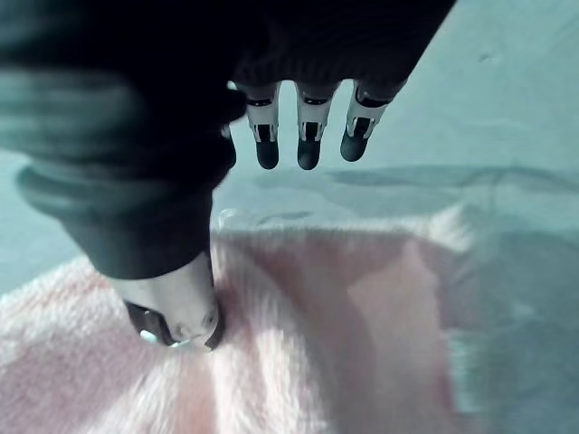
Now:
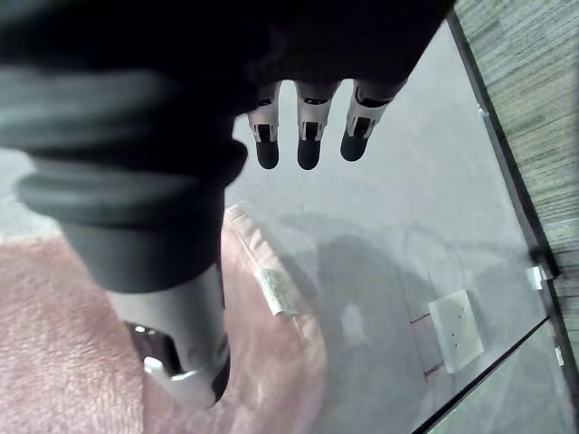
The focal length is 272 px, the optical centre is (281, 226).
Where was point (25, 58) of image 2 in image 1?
on the gripper
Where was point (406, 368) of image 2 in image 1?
out of view
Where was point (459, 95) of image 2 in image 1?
out of view
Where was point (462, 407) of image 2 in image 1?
out of view
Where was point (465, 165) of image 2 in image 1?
out of view
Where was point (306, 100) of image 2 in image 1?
on the gripper
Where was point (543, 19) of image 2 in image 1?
out of view
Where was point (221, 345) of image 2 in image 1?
on the gripper
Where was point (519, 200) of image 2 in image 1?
out of view
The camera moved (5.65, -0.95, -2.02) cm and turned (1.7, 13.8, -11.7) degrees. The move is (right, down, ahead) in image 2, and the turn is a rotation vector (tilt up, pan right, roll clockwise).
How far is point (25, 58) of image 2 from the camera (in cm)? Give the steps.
In image 1: it moves with the camera, so can't triangulate
Depth ≈ 3.6 cm
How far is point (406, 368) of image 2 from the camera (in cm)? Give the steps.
In image 1: out of view, so can't triangulate
Depth ≈ 28.0 cm
